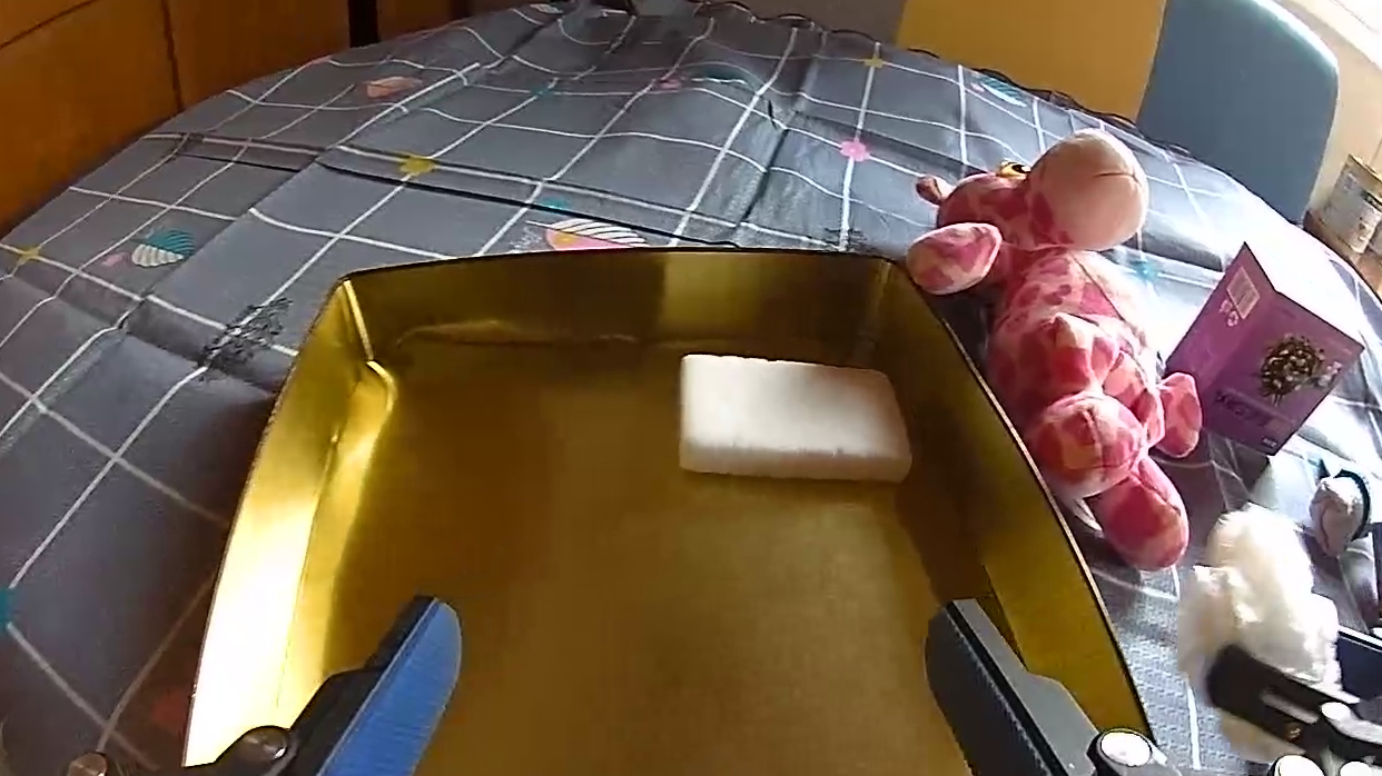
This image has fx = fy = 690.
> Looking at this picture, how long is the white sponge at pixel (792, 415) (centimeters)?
9.7 cm.
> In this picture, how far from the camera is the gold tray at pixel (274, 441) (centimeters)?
21.9 cm.
